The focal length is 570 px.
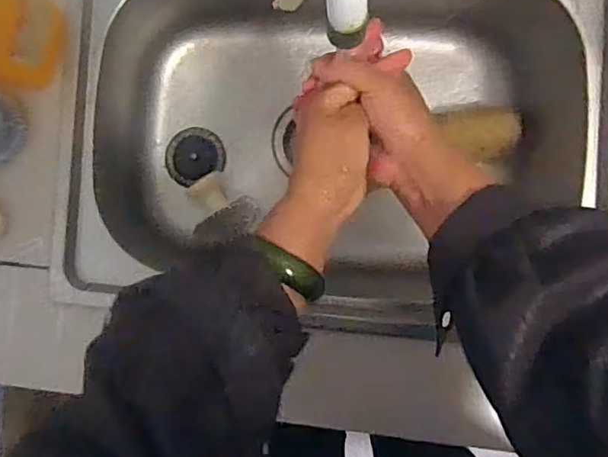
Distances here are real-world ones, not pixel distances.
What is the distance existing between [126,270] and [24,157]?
15.5 centimetres

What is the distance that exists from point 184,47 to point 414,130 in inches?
15.02

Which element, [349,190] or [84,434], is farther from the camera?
[349,190]

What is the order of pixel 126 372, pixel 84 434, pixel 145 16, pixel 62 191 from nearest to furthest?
pixel 84 434, pixel 126 372, pixel 62 191, pixel 145 16

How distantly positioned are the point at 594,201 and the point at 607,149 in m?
0.048

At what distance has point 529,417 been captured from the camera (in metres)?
0.342

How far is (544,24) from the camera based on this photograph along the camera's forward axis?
2.139ft

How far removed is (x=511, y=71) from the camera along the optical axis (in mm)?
686

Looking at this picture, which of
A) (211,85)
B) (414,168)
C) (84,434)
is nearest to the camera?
(84,434)

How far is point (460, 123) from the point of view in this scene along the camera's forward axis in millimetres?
657

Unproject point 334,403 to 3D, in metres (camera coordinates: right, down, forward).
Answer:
(0.025, 0.160, 0.556)

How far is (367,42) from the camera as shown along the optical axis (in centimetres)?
44.6

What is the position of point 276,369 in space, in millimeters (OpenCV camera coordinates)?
(-20, 93, 391)

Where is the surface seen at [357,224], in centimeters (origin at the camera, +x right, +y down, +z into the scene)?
(6.1, -0.6, 71.2)

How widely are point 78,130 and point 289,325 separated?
30.5 cm

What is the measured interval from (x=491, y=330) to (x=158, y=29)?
0.511 m

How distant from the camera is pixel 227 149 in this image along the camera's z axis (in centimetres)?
74.0

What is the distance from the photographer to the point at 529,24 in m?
0.660

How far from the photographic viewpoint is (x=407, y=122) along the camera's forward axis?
1.398 feet

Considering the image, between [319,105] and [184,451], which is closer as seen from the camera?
[184,451]

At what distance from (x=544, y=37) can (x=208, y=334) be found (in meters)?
0.514

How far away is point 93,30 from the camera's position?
1.830 feet

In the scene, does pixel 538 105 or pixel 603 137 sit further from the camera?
pixel 538 105
